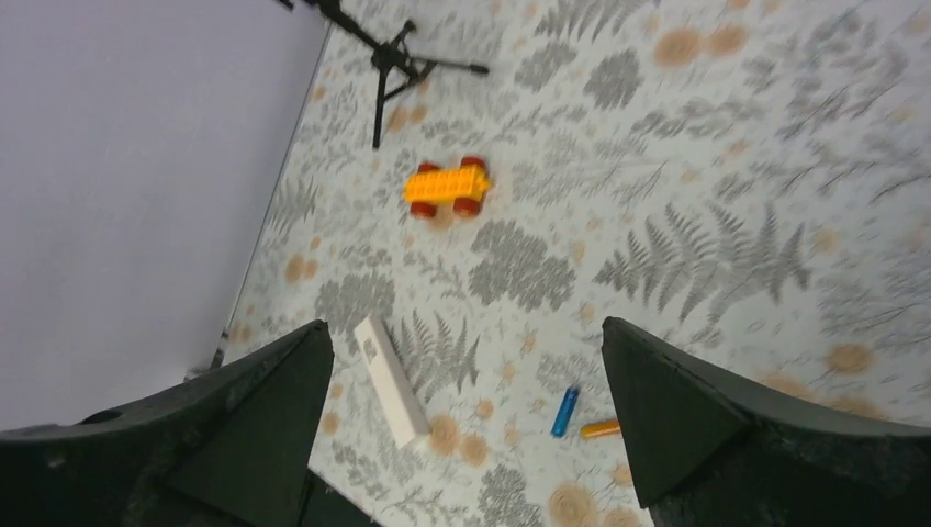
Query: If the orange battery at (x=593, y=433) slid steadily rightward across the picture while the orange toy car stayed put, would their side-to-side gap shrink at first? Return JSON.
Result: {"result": "no"}
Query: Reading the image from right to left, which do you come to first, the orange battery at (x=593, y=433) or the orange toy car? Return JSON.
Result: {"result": "the orange battery"}
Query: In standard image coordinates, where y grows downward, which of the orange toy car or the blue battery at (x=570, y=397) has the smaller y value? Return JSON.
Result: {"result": "the orange toy car"}
